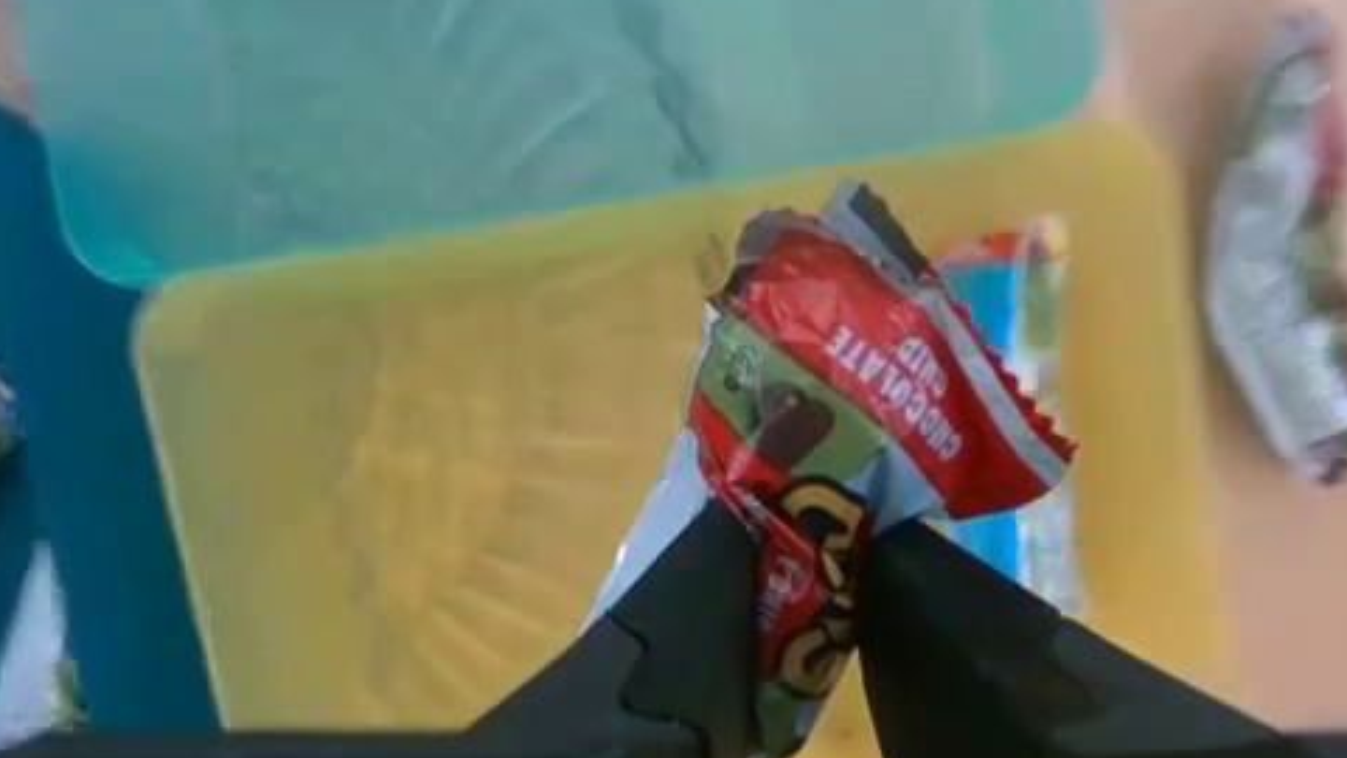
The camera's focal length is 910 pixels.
Q1. Estimate the true distance between the red-wrapped granola bar seen at (868, 430) and the silver bar seen at (1292, 220).
A1. 22.3 centimeters

Q2. As seen in the photo, which lies farther from the camera: the red-wrapped granola bar seen at (868, 430) or the silver bar seen at (1292, 220)?
A2. the silver bar

Q3. The silver bar seen at (1292, 220) width?
A3. 3.7 centimeters

Q4. How long does the silver bar seen at (1292, 220) measure from end to end?
A4. 11.0 centimeters

